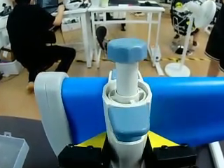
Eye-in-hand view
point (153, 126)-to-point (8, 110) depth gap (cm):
126
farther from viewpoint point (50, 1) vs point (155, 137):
point (50, 1)
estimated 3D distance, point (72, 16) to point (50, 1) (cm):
47
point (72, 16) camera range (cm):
141
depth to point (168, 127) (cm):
11
